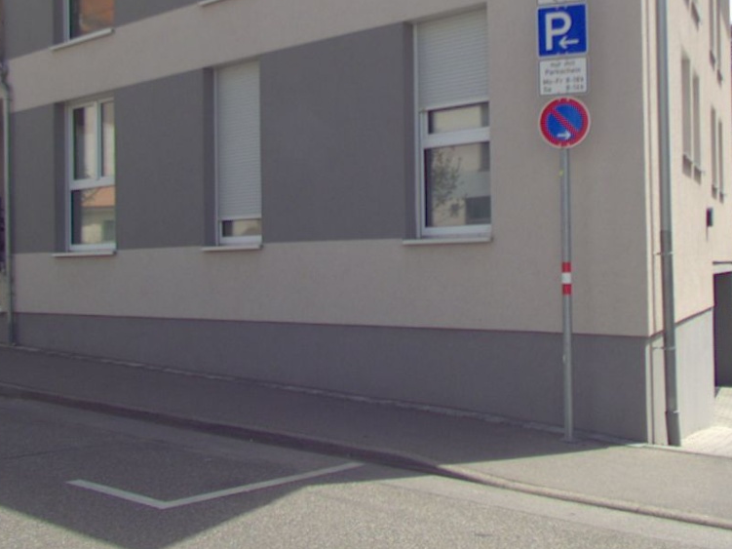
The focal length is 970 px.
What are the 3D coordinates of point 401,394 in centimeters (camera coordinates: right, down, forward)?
(35, 115, 966)

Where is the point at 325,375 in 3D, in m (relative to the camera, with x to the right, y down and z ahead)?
(-0.43, 1.05, 10.41)

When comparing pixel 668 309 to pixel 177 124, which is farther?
pixel 177 124

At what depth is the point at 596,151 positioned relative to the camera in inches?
320

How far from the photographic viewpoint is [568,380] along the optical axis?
8.43 m

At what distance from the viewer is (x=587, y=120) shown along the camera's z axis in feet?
26.2

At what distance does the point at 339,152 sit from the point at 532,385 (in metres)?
3.20

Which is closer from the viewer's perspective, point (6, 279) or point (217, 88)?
point (217, 88)

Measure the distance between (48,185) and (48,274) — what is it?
125cm

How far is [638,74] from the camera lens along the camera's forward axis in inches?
312

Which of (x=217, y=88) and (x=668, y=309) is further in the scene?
(x=217, y=88)

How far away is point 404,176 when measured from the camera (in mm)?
9588

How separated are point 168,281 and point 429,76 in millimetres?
4478

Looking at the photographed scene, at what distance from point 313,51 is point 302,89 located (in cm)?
41

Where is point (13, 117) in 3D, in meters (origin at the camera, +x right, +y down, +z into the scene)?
(-5.36, -2.32, 14.67)

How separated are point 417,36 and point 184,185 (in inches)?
148

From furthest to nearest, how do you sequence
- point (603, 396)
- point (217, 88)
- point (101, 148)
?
point (101, 148) → point (217, 88) → point (603, 396)

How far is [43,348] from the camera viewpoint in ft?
46.7

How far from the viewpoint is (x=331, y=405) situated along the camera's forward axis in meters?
9.69

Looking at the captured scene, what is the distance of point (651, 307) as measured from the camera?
789 centimetres

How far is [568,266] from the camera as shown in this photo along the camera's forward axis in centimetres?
802

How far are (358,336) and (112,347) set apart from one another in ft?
14.7

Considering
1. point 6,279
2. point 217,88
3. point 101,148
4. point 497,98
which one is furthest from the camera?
point 6,279
